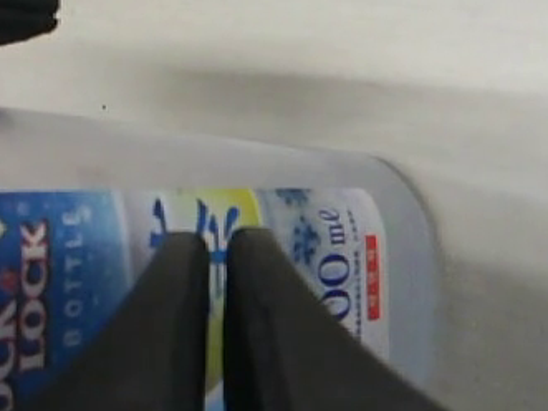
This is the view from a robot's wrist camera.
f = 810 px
the surface at (323,105) / the surface at (159,355) distance:
14.0 centimeters
the surface at (126,355) camera range:
8.2 centimeters
closest to lens, the surface at (159,355) or the surface at (517,400):
the surface at (159,355)
measured depth of the surface at (409,279):
17.8 centimeters
